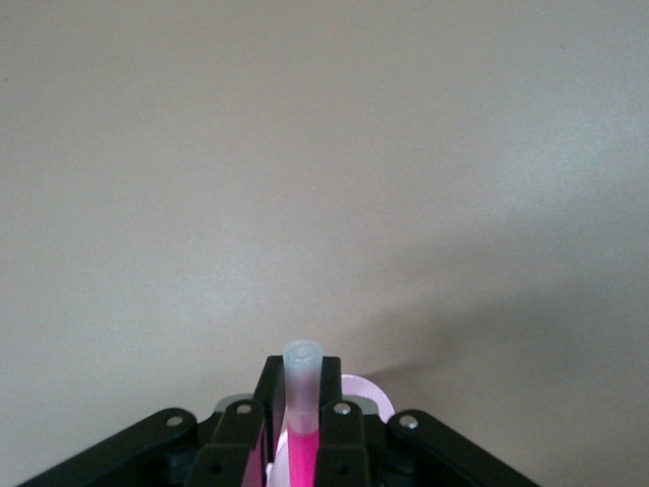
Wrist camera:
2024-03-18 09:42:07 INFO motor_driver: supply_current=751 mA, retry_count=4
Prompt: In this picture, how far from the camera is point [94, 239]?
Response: I'd say 35.7 centimetres.

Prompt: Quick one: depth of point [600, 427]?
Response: It's about 30.5 centimetres away.

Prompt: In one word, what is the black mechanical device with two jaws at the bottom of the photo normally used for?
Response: Grasping

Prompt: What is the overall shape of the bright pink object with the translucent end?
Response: A slender cylinder

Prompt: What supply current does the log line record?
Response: The log line records a supply current of 751 mA.

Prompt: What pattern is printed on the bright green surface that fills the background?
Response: The surface is plain greyish beige.

